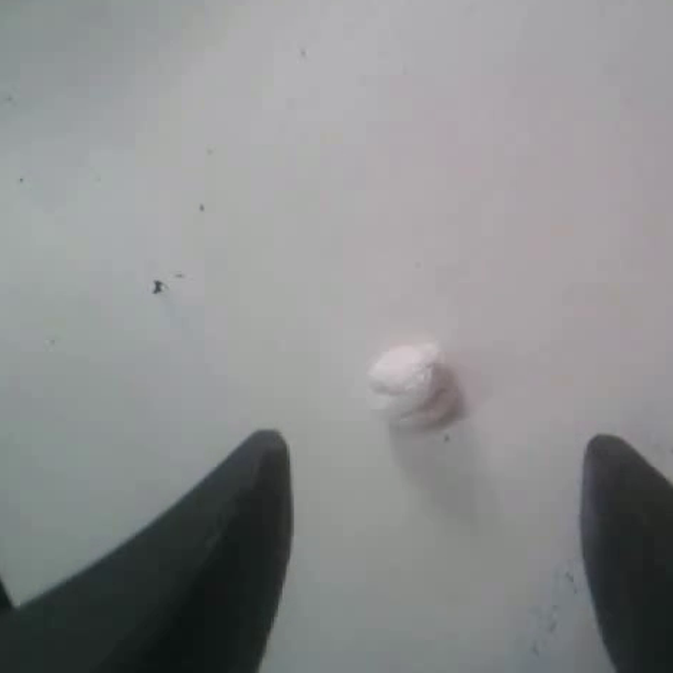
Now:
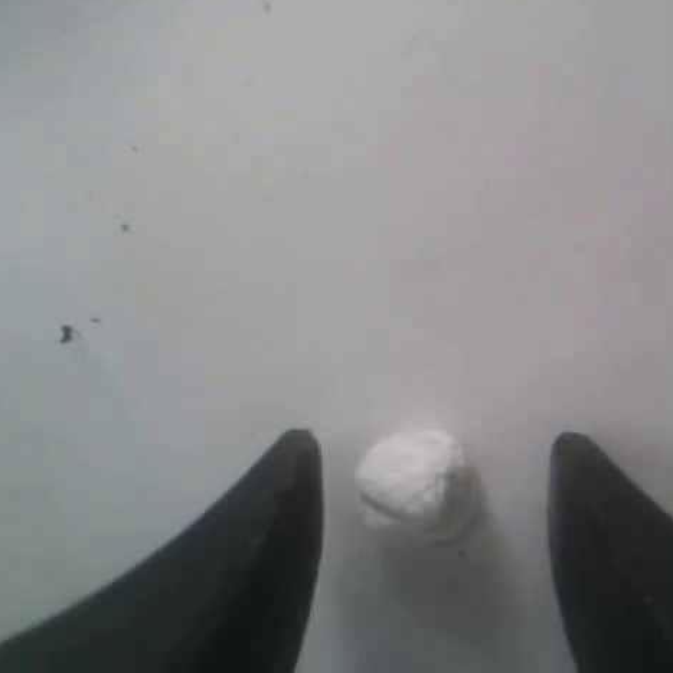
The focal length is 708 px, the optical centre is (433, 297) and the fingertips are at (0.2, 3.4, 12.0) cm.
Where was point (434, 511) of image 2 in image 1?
[424, 396]
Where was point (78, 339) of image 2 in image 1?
[165, 290]
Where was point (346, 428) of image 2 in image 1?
[358, 344]
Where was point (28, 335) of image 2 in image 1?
[127, 288]
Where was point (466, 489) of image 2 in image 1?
[448, 383]
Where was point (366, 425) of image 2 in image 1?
[373, 342]
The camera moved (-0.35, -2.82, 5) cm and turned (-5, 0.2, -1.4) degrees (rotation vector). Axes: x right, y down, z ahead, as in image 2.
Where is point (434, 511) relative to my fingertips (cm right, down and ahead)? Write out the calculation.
Same point in image 1: (424, 396)
Lens distortion: small
With the camera's turn undone = (424, 396) rotated by (5, -0.2, 1.4) degrees = (420, 333)
Parallax in y = 333 - 511 = -178 px
Pixels from centre = 333 - 297 = 36 px
Depth = (focal length × move down - pixels from centre × move ahead) / parallax = (708 × (-2.82) - 36 × 5) / (-178) = (-1996.56 - 180) / (-178) = -2176.56 / (-178) = 12.2 cm
Right of the camera = (x - centre x) × depth / focal length = (434 - 433) × 12.2 / 708 = 0.0 cm
Down from the camera = (y - centre y) × depth / focal length = (511 - 297) × 12.2 / 708 = 3.7 cm
Offset = (right, down, depth) - fingertips = (0.0, 3.7, 12.2) - (0.2, 3.4, 12.0) = (-0.2, 0.3, 0.2) cm
If I closed now, would that point be between the fingertips? yes
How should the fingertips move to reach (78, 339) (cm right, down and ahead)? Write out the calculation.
Same point in image 1: (165, 290)
Lens distortion: small
With the camera's turn undone = (165, 290) rotated by (5, -0.2, 1.4) degrees = (162, 221)
Parallax in y = 221 - 339 = -118 px
Pixels from centre = 221 - 297 = -76 px
Depth = (focal length × move down - pixels from centre × move ahead) / parallax = (708 × (-2.82) - (-76) × 5) / (-118) = (-1996.56 - (-380)) / (-118) = -1616.56 / (-118) = 13.7 cm
Right of the camera = (x - centre x) × depth / focal length = (78 - 433) × 13.7 / 708 = -6.9 cm
Down from the camera = (y - centre y) × depth / focal length = (339 - 297) × 13.7 / 708 = 0.8 cm
Offset = (right, down, depth) - fingertips = (-6.9, 0.8, 13.7) - (0.2, 3.4, 12.0) = (-7.1, -2.6, 1.7) cm
If I closed now, would that point be between the fingertips? no
